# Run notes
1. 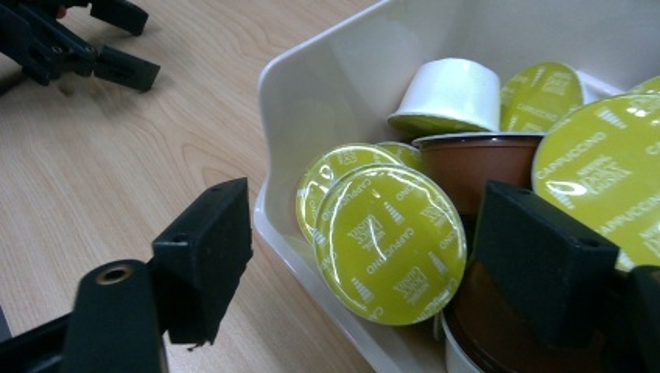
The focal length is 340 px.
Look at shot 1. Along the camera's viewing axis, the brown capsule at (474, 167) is 0.115 metres out.
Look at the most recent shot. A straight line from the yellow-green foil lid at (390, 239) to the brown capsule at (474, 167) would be 0.038 metres long.
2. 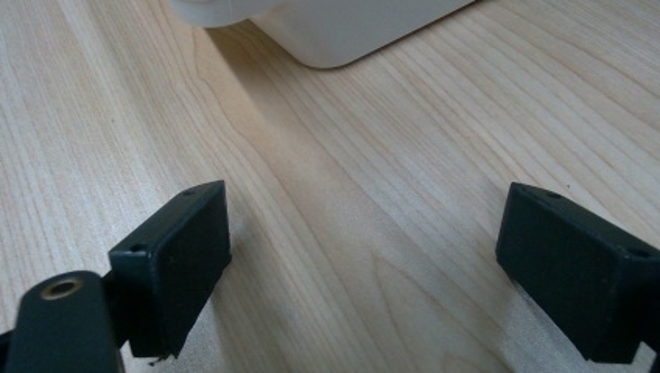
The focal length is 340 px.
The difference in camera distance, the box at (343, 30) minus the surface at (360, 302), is 0.022 metres.
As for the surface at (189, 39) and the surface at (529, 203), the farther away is the surface at (189, 39).
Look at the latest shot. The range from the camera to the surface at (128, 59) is 0.139 metres.
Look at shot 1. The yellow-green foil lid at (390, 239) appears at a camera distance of 0.110 metres.
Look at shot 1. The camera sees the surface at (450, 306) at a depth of 0.115 metres.
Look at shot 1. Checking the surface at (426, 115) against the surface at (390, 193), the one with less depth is the surface at (390, 193).
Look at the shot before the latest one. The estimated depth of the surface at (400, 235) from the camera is 0.111 metres.
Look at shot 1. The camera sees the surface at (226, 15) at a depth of 0.331 metres.
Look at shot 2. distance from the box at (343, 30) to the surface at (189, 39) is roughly 0.071 metres
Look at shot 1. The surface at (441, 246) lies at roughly 0.112 metres from the camera.
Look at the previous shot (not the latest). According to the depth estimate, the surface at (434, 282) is 0.108 metres from the camera.
